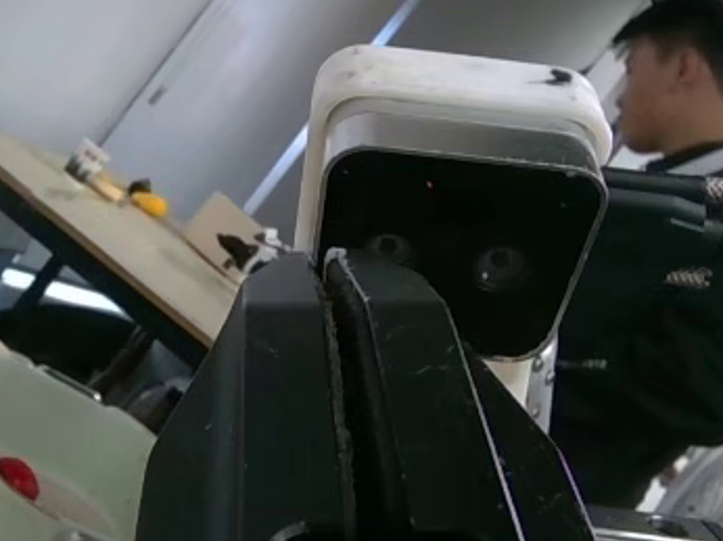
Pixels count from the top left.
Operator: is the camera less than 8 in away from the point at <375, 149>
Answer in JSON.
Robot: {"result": true}
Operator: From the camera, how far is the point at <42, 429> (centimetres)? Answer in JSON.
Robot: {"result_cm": 48.7}
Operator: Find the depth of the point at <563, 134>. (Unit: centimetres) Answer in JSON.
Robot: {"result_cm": 13.2}
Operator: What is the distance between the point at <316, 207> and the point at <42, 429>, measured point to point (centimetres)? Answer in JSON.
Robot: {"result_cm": 41.7}
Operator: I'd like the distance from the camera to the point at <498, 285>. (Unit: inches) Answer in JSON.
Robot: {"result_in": 5.4}
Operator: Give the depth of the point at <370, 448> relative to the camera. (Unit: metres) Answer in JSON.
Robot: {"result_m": 0.064}
